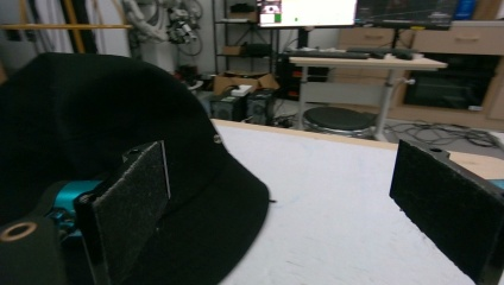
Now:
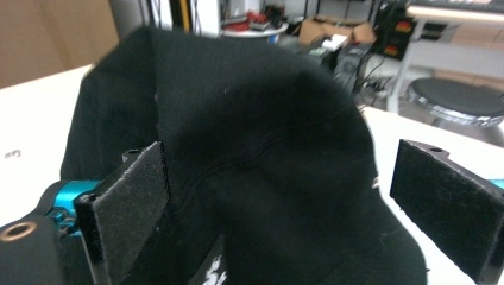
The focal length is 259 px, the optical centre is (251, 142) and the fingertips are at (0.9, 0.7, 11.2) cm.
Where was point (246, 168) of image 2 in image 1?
[124, 134]
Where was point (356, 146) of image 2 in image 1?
[193, 114]
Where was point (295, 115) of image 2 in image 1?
[149, 96]
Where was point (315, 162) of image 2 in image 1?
[170, 127]
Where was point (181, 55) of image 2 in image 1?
[67, 63]
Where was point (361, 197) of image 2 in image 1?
[208, 148]
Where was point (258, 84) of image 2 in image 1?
[118, 74]
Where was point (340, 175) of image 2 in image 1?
[188, 134]
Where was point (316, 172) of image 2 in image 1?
[172, 134]
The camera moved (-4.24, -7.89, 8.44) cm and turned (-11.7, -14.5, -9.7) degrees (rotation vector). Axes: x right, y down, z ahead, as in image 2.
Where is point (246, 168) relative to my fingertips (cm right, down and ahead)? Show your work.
Match in image 1: (124, 134)
Lens distortion: small
Without the rotation = (124, 134) rotated by (11.7, 14.5, 9.7) degrees = (202, 68)
Disparity in y = 68 − 168 = -100 px
Pixels from centre = 68 − 142 = -74 px
Depth = (focal length × move down − pixels from centre × move ahead) ÷ disparity = (259 × (-7.89) − (-74) × 8.44) ÷ (-100) = (-2043.51 − (-624.56)) ÷ (-100) = -1418.95 ÷ (-100) = 14.2 cm
Right of the camera = (x − centre x) × depth ÷ focal length = (246 − 251) × 14.2 ÷ 259 = -0.3 cm
Down from the camera = (y − centre y) × depth ÷ focal length = (168 − 142) × 14.2 ÷ 259 = 1.4 cm
Offset = (right, down, depth) − fingertips = (-0.3, 1.4, 14.2) − (0.9, 0.7, 11.2) = (-1.2, 0.7, 3.0) cm
Between the fingers? no
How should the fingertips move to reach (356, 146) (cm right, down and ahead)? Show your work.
Match in image 1: (193, 114)
Lens distortion: small
Without the rotation = (193, 114) rotated by (11.7, 14.5, 9.7) degrees = (269, 56)
Disparity in y = 56 − 146 = -90 px
Pixels from centre = 56 − 142 = -86 px
Depth = (focal length × move down − pixels from centre × move ahead) ÷ disparity = (259 × (-7.89) − (-86) × 8.44) ÷ (-90) = (-2043.51 − (-725.84)) ÷ (-90) = -1317.67 ÷ (-90) = 14.6 cm
Right of the camera = (x − centre x) × depth ÷ focal length = (356 − 251) × 14.6 ÷ 259 = 5.9 cm
Down from the camera = (y − centre y) × depth ÷ focal length = (146 − 142) × 14.6 ÷ 259 = 0.2 cm
Offset = (right, down, depth) − fingertips = (5.9, 0.2, 14.6) − (0.9, 0.7, 11.2) = (5.0, -0.5, 3.4) cm
Between the fingers? no
